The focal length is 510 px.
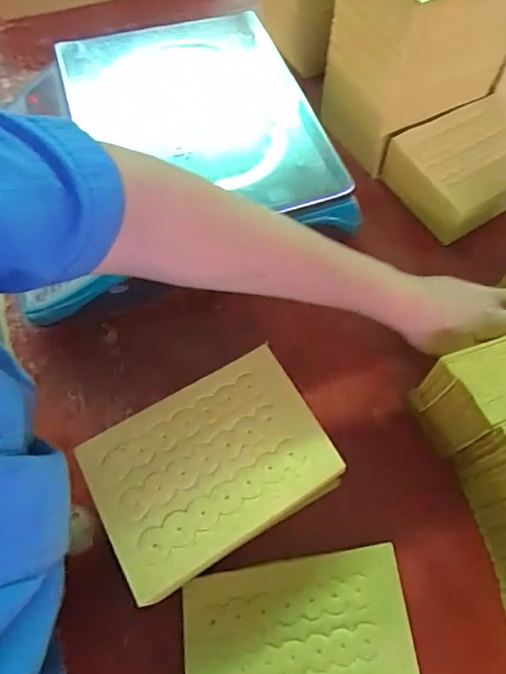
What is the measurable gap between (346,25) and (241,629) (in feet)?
1.789

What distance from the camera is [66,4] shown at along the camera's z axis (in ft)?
2.340

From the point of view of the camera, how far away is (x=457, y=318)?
1.278 feet

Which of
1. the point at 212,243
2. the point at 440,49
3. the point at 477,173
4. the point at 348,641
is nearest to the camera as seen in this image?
the point at 212,243

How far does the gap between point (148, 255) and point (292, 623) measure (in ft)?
0.938

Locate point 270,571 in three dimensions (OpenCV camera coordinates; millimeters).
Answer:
(18, 174, 409)

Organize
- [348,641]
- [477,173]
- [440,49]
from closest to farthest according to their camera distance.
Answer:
[348,641]
[440,49]
[477,173]

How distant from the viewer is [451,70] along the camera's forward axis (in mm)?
475

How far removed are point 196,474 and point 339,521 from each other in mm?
133

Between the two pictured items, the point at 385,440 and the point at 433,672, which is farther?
the point at 385,440

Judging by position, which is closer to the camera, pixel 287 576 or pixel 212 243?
pixel 212 243

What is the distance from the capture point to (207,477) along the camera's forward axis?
387 millimetres

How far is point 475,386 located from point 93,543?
1.048 feet

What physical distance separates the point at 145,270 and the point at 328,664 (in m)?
0.309

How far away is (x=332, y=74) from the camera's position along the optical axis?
55.6 centimetres

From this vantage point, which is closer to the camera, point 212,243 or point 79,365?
point 212,243

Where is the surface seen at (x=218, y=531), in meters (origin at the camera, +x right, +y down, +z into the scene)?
(-0.020, 0.131, 0.374)

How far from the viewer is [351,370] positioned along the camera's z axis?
0.479 m

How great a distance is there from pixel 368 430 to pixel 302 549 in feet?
0.367

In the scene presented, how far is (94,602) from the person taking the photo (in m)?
0.419

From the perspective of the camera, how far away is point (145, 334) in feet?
1.653

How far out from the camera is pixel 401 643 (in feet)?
1.270

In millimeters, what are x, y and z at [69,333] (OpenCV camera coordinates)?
(-168, -8, 510)
